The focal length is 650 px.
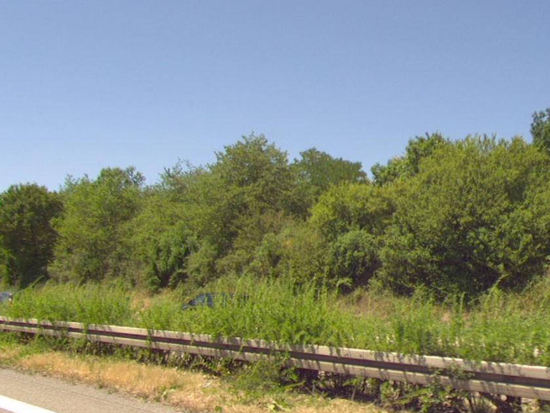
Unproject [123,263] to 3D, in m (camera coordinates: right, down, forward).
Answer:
(-13.73, 5.22, 62.42)

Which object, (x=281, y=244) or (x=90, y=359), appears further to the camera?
(x=281, y=244)

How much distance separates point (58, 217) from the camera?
254ft

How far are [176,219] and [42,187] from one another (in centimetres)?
2897

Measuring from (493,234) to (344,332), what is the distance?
26.4m

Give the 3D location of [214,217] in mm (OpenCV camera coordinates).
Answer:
(-4672, 896, 52721)

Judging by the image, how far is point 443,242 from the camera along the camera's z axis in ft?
105

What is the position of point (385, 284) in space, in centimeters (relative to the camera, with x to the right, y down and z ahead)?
(649, 440, 3735)

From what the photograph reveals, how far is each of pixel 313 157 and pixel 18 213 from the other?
3467 centimetres

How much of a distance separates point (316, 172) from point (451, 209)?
28.6m

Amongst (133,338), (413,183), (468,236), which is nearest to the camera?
(133,338)

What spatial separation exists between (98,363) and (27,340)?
12.7 ft

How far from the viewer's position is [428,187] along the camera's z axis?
35.0 meters

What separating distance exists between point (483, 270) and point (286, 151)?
85.7 feet

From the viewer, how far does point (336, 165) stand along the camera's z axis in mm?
61308

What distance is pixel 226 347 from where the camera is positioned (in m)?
9.46

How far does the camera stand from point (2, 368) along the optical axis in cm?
1228

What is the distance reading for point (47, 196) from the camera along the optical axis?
7785 centimetres

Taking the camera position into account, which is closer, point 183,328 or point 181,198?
point 183,328

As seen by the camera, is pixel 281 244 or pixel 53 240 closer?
pixel 281 244

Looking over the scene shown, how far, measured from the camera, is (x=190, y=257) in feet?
176

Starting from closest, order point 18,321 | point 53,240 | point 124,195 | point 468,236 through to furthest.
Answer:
point 18,321, point 468,236, point 124,195, point 53,240

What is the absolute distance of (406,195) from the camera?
35.9 meters
